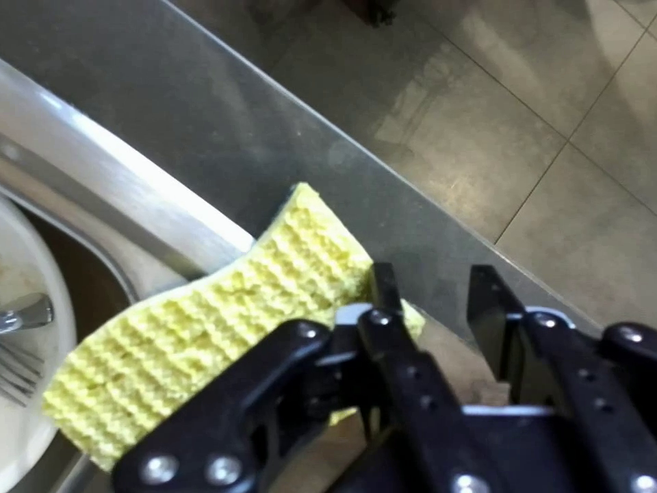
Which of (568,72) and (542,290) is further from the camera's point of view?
(568,72)

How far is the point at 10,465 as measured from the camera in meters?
0.28

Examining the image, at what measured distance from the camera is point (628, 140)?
113.9 cm

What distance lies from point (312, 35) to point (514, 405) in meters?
1.01

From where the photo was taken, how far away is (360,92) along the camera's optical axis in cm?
104.6

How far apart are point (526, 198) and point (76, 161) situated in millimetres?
1095

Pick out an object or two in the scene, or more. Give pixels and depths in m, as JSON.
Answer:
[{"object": "yellow sponge", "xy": [202, 335], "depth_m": 0.167}]

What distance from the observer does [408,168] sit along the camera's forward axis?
107.9 cm

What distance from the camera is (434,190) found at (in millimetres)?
1093

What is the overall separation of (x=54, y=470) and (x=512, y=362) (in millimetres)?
264

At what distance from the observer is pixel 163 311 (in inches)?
6.50

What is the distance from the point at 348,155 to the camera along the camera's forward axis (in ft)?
0.60

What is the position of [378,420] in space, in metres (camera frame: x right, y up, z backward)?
(0.010, -0.036, -0.105)

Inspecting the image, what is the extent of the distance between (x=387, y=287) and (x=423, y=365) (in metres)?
0.05

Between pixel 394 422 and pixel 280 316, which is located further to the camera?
pixel 280 316

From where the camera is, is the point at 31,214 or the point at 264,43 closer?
the point at 31,214

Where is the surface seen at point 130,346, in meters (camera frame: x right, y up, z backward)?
(-0.064, -0.032, -0.165)

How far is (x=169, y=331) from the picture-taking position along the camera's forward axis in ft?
0.55
